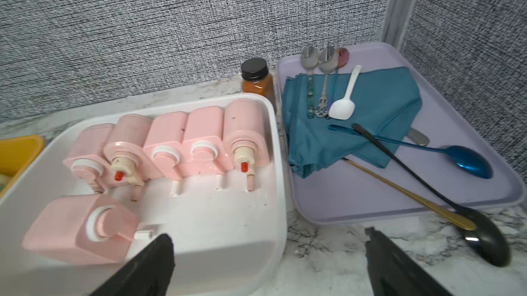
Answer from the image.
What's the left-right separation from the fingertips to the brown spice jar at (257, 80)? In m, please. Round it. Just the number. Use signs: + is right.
-0.02
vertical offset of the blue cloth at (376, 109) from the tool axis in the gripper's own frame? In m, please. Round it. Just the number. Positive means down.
0.03
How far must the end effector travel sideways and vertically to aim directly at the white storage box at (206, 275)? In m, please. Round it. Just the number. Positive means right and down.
[-0.07, 0.15]
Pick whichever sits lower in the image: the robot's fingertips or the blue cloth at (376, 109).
The robot's fingertips
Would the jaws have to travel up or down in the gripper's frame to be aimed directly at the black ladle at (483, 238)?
down
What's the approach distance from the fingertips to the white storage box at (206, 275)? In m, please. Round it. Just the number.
0.07
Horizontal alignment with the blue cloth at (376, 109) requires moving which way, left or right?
right
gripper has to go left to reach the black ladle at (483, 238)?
No
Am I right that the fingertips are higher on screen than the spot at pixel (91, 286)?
Yes
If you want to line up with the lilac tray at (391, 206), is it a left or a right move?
right
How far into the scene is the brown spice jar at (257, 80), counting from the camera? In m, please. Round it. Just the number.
0.31
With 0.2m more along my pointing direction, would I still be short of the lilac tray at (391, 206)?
No
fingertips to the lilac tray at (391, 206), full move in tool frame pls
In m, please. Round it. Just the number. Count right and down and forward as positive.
[0.15, 0.10, 0.12]
